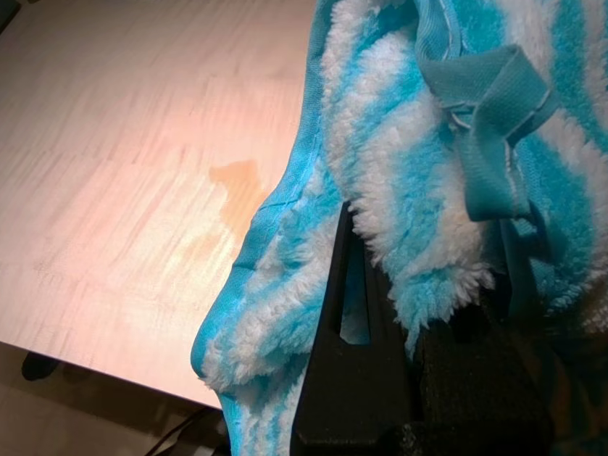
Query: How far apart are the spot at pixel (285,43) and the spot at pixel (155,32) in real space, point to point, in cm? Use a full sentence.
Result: As the crow flies, the spot at pixel (285,43) to the spot at pixel (155,32) is 18.5cm.
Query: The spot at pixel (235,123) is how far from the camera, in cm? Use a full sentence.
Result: The z-distance from the camera to the spot at pixel (235,123) is 51.0cm.
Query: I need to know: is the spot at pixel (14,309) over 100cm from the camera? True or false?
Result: false
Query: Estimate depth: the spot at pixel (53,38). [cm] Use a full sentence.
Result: The depth of the spot at pixel (53,38) is 66.6cm.
